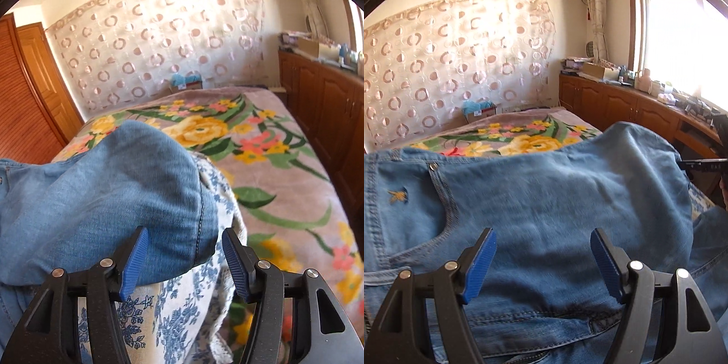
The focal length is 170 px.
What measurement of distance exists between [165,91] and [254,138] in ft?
4.72

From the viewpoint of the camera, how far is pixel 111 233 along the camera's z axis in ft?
0.36

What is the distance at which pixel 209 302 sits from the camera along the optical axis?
205 mm

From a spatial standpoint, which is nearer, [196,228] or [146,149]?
[196,228]

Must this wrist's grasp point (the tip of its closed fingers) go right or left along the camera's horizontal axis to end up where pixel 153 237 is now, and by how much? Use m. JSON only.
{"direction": "left", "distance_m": 0.022}

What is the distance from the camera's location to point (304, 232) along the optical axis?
32.1 centimetres

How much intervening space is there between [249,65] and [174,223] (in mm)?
1859

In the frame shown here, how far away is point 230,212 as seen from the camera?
0.36 m

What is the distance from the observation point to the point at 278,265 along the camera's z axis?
29.7 cm

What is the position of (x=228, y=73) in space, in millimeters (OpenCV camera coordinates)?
(469, -1112, 1461)

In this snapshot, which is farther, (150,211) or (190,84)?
(190,84)

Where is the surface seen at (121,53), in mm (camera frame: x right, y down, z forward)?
(-640, -1356, 1365)

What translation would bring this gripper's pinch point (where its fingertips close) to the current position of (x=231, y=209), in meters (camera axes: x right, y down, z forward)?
(0.105, 0.022, 0.238)

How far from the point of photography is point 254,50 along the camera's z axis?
122.5 cm

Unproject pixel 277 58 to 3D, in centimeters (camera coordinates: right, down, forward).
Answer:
(97.7, -128.8, 122.9)

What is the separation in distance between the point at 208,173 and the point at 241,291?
38.4 cm

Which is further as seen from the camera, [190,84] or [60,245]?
[190,84]

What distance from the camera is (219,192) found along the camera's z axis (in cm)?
41.1

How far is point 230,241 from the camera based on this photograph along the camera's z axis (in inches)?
3.78

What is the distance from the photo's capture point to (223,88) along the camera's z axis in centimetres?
101.7

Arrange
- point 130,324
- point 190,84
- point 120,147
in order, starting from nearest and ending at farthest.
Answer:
point 130,324
point 120,147
point 190,84

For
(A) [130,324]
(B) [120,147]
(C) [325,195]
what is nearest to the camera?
(A) [130,324]

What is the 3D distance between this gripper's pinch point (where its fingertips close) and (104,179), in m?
0.10

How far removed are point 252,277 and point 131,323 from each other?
0.301 ft

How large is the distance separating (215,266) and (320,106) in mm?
1329

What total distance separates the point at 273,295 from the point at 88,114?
2478 mm

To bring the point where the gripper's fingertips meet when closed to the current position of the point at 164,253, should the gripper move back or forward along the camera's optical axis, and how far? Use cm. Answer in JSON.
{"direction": "back", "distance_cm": 2.2}
